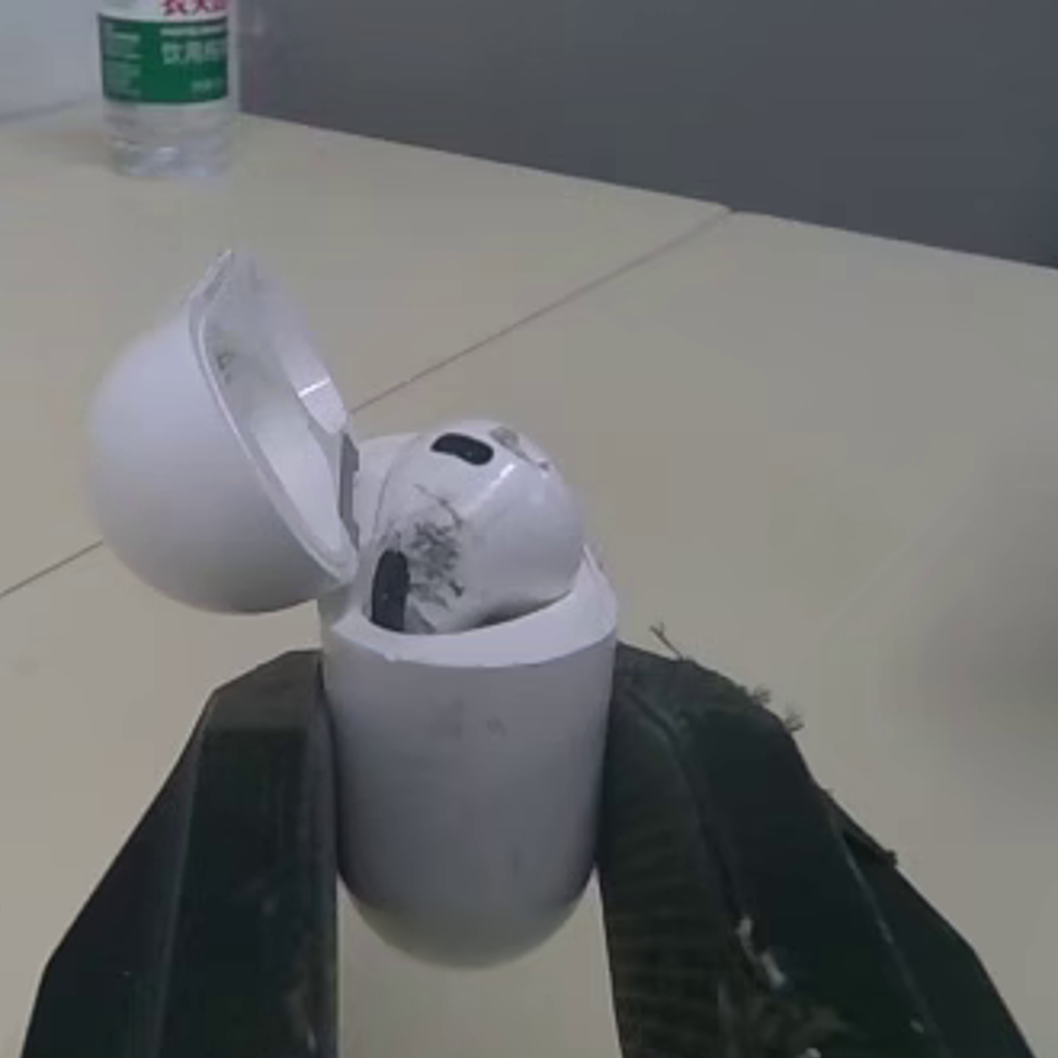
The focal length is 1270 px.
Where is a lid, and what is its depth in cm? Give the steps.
Position in the image: (219, 444)
Opposite edges: (153, 330), (291, 605)
Span in pixels = sqrt((291 - 153)^2 + (605 - 330)^2) = 308 px
Real span ≈ 1.9 cm
Depth = focal length * real span / span in pixels = 1270 * 1.9 / 308 = 7.8 cm
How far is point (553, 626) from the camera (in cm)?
7.7
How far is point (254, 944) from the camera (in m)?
0.06
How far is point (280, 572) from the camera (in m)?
0.08
